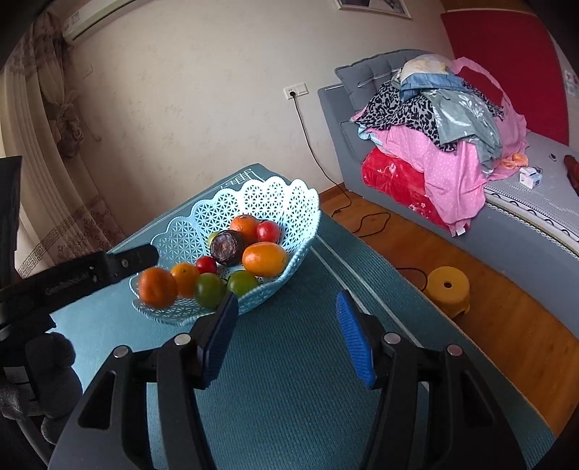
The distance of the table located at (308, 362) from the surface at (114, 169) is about 1603 mm.
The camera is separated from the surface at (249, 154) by 1439 mm.
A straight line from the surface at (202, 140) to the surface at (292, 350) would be 1449 mm long.
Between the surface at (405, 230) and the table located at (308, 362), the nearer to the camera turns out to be the table located at (308, 362).
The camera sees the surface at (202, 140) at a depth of 1275 mm.
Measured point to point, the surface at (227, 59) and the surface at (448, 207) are 1564 mm apart.
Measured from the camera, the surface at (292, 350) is 150 mm away.
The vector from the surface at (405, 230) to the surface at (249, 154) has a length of 1122 mm.
